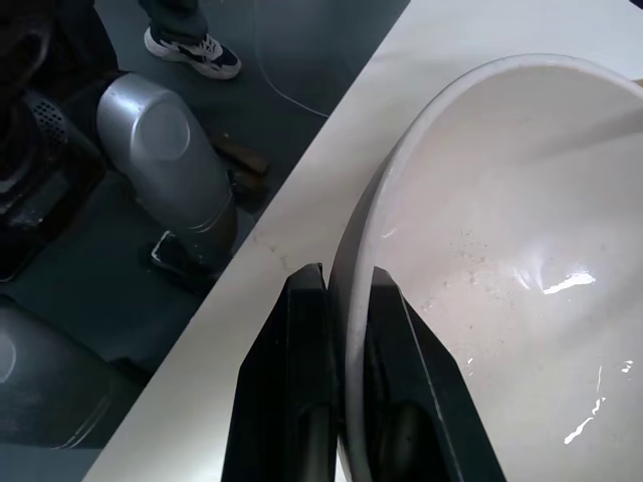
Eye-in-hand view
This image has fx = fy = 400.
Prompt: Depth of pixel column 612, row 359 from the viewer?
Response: 140 mm.

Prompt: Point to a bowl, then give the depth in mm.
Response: column 472, row 301, 138 mm

